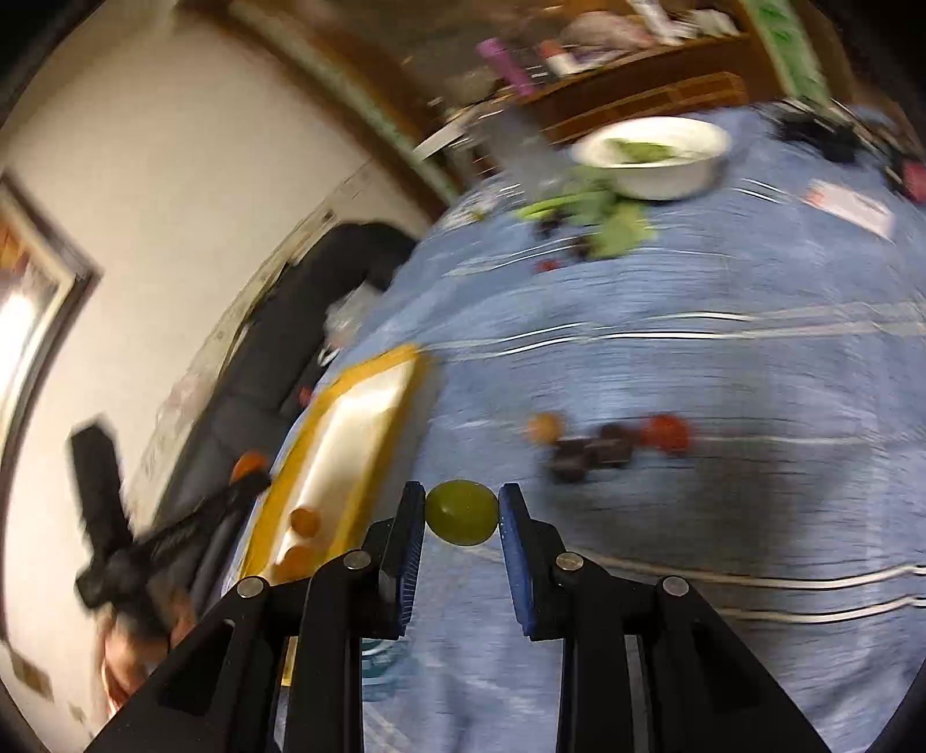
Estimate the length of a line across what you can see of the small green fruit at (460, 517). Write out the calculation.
Physical size: about 2.3 cm
Edge pixels: (458, 546), (465, 479)
Size in the image = sqrt((465 - 458)^2 + (546 - 479)^2) = 67 px
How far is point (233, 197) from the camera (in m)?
1.089
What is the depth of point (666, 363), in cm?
18.3
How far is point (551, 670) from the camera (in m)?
0.128
